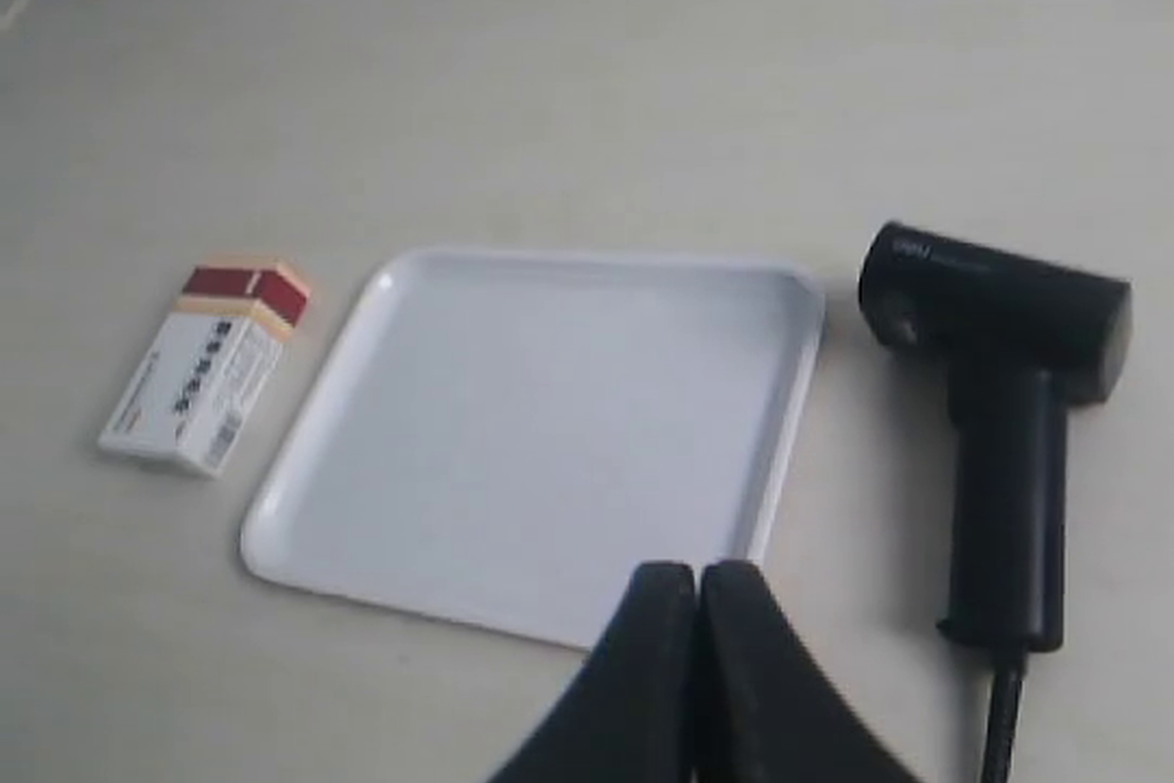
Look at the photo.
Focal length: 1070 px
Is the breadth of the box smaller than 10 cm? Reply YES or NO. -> YES
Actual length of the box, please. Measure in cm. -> 11.5 cm
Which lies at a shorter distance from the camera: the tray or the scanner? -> the scanner
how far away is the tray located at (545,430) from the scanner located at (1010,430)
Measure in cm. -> 21.8 cm
